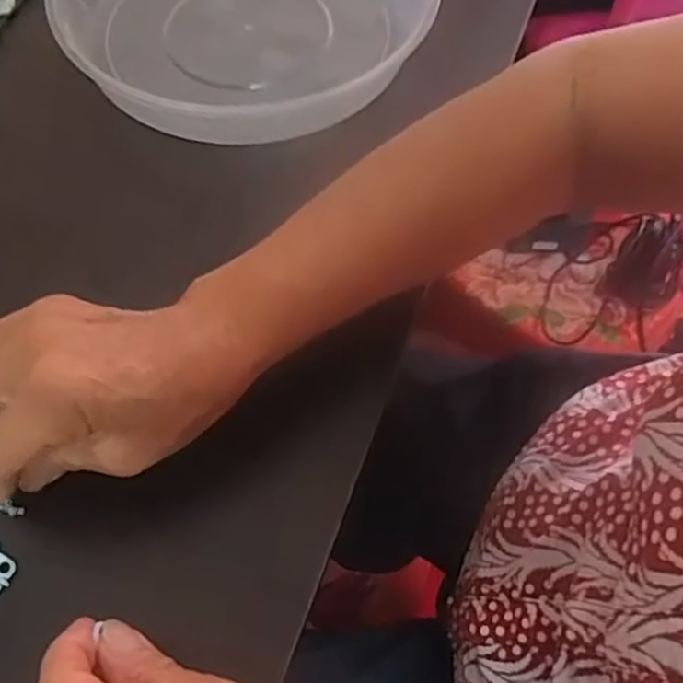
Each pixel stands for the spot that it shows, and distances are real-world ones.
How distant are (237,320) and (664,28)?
20.4 centimetres

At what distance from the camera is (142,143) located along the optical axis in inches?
17.24

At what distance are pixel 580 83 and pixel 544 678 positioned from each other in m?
0.273

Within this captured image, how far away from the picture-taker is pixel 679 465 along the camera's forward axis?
267 mm

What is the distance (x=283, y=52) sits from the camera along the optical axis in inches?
19.09

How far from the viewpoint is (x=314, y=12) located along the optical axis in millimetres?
509

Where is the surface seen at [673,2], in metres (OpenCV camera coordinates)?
(0.418, -0.420, 1.021)

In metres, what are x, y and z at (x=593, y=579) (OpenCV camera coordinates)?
(0.114, 0.112, 0.321)

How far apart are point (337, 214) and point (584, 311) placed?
52.6 centimetres

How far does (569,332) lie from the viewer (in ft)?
2.460

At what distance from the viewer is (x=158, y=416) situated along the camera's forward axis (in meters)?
0.267

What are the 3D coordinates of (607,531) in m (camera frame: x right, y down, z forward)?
(0.123, 0.092, 0.331)

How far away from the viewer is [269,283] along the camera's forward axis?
29.1 centimetres

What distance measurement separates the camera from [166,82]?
0.458 meters

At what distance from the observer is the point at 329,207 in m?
0.314
